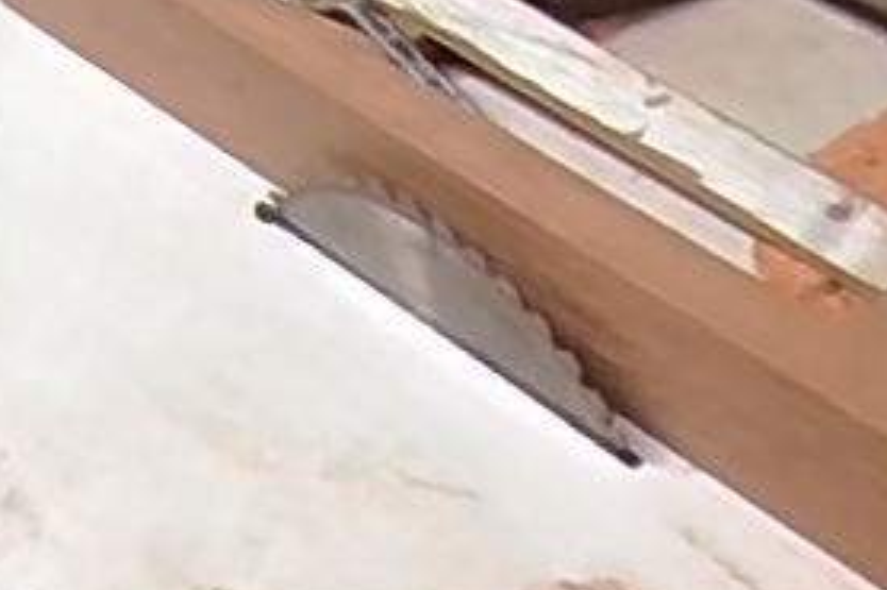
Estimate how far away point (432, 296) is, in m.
0.76
